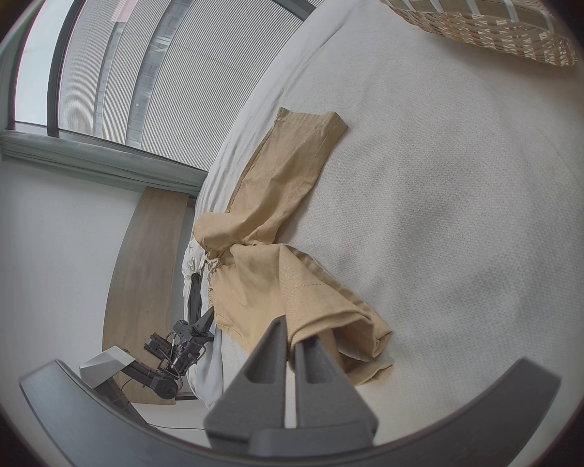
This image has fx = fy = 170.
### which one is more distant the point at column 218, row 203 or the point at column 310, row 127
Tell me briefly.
The point at column 218, row 203 is deeper.

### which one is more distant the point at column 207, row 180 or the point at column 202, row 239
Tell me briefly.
The point at column 207, row 180 is deeper.

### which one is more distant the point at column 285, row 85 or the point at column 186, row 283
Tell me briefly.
The point at column 186, row 283 is deeper.

